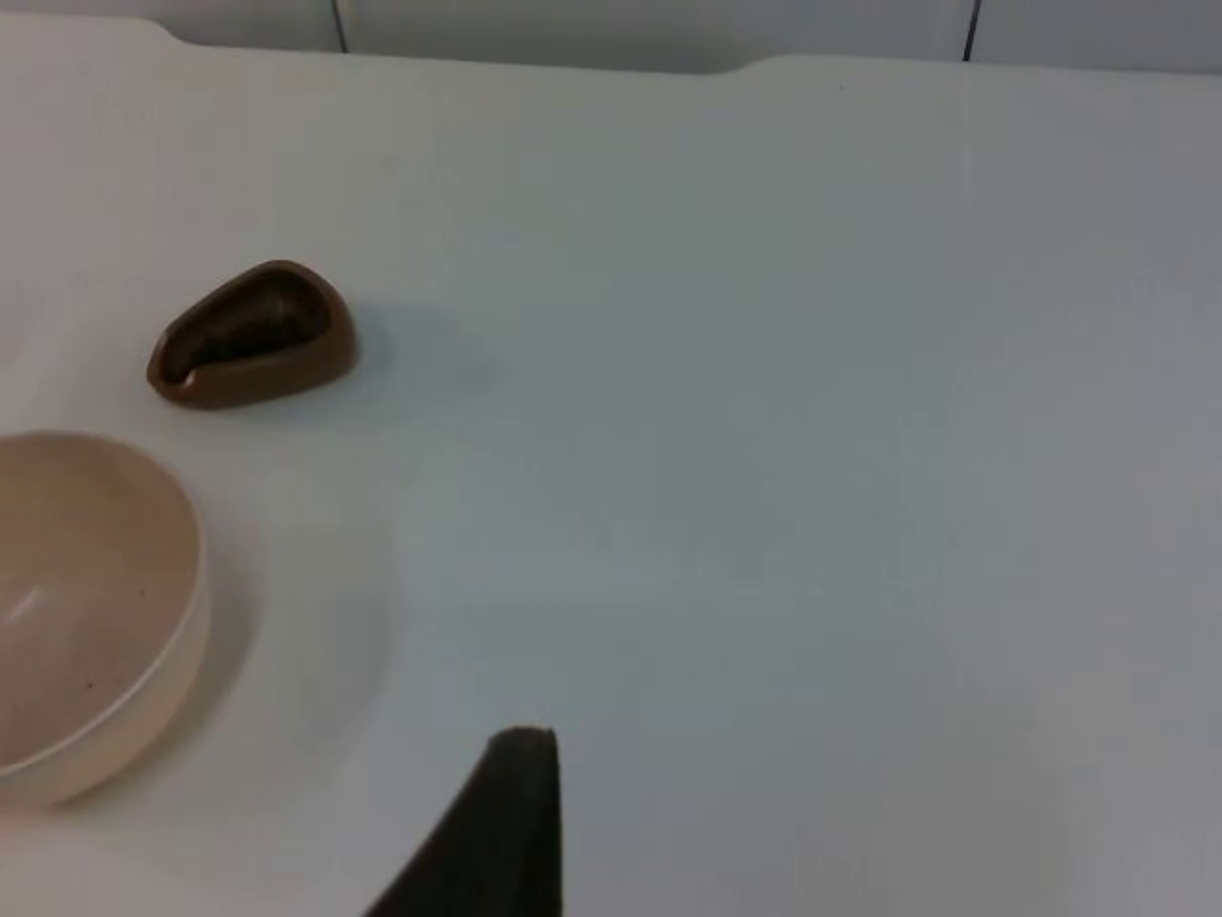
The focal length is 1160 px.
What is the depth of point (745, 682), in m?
0.437
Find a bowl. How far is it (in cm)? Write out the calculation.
Pixel: (104, 581)
Endpoints: (105, 438), (105, 780)
Size in the image = 780 − 438 = 342 px
Real size ≈ 12.8 cm
Distance from the camera = focal length × real size / size in the image = 1160 × 12.8 / 342 = 43.4 cm
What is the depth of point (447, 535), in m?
0.488
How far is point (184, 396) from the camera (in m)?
0.532
